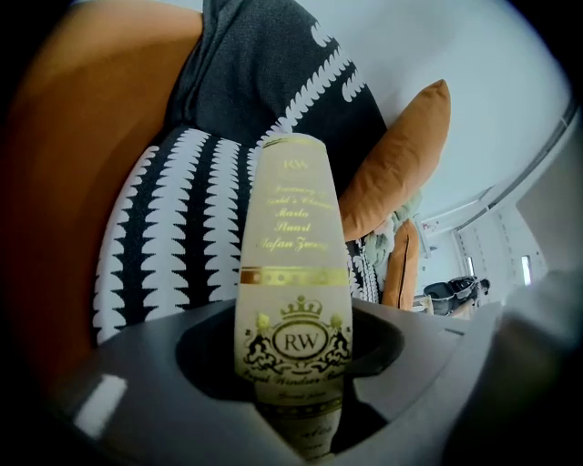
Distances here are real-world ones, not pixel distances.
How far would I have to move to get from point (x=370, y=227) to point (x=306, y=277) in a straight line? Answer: 0.339 m
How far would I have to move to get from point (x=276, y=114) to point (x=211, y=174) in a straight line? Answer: 0.173 m
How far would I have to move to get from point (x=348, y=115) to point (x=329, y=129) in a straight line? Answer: 0.060 m
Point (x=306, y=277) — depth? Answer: 0.071 m
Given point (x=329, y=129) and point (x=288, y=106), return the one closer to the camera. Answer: Point (x=288, y=106)
